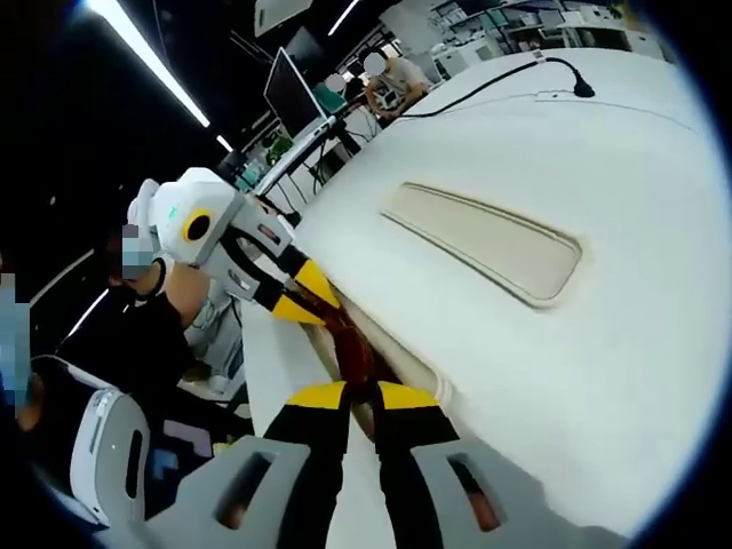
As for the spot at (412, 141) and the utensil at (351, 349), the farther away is the spot at (412, 141).
